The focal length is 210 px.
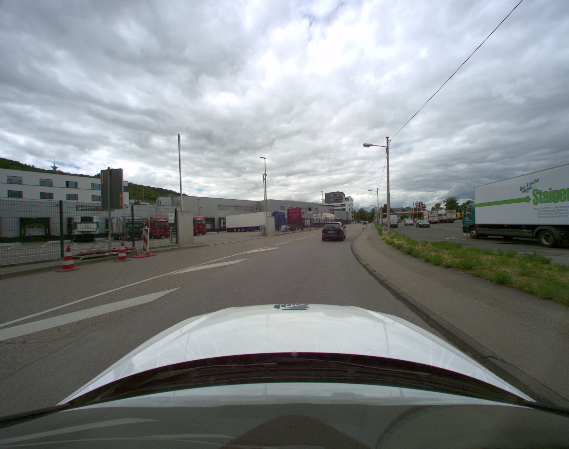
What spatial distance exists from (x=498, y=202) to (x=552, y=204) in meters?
3.30

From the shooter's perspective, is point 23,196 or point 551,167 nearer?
point 551,167

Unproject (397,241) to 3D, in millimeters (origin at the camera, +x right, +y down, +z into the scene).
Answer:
(6406, 1075, 12502)

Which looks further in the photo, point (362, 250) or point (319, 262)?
point (362, 250)

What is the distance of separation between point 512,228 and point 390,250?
9714 mm

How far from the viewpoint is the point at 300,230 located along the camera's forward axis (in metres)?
34.0

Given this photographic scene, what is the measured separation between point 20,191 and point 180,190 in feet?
249

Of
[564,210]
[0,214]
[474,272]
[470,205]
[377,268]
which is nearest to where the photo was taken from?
[474,272]

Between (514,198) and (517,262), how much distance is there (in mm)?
9322

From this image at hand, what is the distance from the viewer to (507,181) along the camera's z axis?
12.2 metres

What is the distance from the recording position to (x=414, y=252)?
26.9 feet

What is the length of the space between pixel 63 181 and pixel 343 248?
84547 mm

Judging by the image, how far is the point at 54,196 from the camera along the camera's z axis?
59701mm

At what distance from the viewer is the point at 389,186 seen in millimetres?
18175

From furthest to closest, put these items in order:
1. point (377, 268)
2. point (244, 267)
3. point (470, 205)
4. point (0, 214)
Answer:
1. point (0, 214)
2. point (470, 205)
3. point (244, 267)
4. point (377, 268)

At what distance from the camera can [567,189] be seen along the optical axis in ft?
29.9

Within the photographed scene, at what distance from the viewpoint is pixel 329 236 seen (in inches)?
678

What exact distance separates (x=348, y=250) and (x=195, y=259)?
7.61m

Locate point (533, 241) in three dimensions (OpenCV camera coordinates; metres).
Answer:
(13.95, 1.03, 12.10)

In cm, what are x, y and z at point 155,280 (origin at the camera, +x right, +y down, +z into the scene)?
(-350, 150, 559)

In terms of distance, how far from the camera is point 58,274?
6.23 metres

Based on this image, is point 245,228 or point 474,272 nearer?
point 474,272

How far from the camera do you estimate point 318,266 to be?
7.32m
